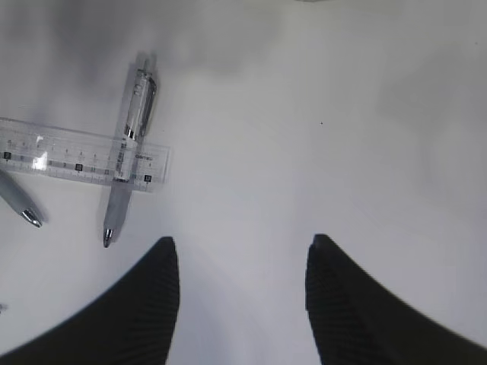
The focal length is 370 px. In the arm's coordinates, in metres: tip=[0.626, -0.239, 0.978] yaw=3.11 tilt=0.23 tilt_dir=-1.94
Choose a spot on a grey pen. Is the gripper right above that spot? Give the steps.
Grey pen: pixel (12, 193)
Going straight down, the gripper lands at: (218, 152)
Offset right in the picture ≈ -0.153 m
Offset up in the picture ≈ -0.027 m
Picture right, in the arm's axes = (cos(yaw), sin(yaw)) = (cos(3.11), sin(3.11)) = (-1.000, 0.032)
Picture up, in the arm's axes = (-sin(yaw), cos(yaw)) = (-0.032, -1.000)
Move = offset right × picture right + offset up × picture up = -0.153 × (-1.000, 0.032) + (-0.027) × (-0.032, -1.000) = (0.154, 0.022) m
New position = tip + move = (0.626, -0.239) + (0.154, 0.022) = (0.780, -0.217) m
Length of the move = √(0.154² + 0.022²) = 0.156 m
Lined up (within 0.02 m)? 0.156 ≥ 0.02, so no
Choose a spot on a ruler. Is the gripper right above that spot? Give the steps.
Ruler: pixel (71, 155)
Going straight down, the gripper lands at: (218, 152)
Offset right in the picture ≈ -0.109 m
Offset up in the picture ≈ 0.002 m
Picture right, in the arm's axes = (cos(yaw), sin(yaw)) = (cos(3.11), sin(3.11)) = (-1.000, 0.032)
Picture up, in the arm's axes = (-sin(yaw), cos(yaw)) = (-0.032, -1.000)
Move = offset right × picture right + offset up × picture up = -0.109 × (-1.000, 0.032) + 0.002 × (-0.032, -1.000) = (0.109, -0.005) m
New position = tip + move = (0.626, -0.239) + (0.109, -0.005) = (0.735, -0.244) m
Length of the move = √(0.109² + (-0.005)²) = 0.109 m
Lined up (within 0.02 m)? 0.109 ≥ 0.02, so no
